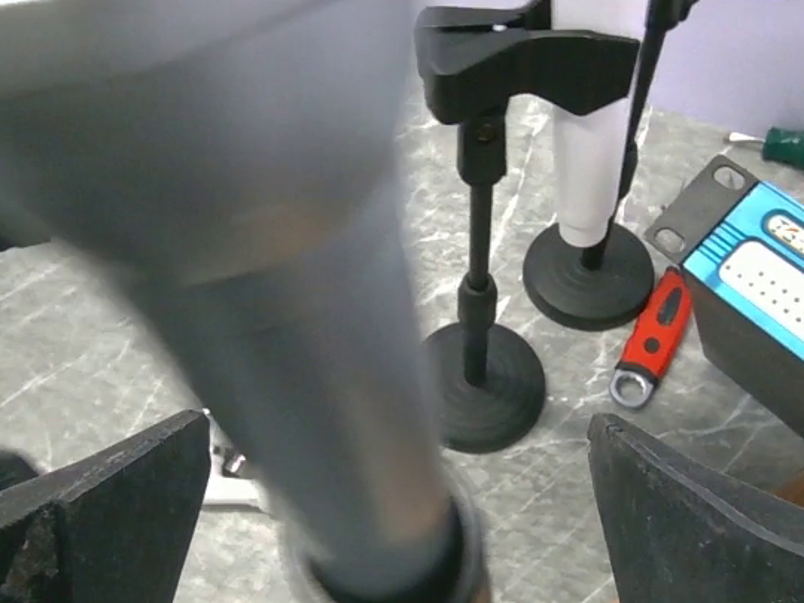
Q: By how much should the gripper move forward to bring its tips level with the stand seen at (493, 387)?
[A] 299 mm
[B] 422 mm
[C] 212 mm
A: C
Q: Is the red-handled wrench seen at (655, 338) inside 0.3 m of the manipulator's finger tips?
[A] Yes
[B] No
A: B
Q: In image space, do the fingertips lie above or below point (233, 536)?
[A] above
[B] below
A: A
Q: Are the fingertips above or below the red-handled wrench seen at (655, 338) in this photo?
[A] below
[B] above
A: A
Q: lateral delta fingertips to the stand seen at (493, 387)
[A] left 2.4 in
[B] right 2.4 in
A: B
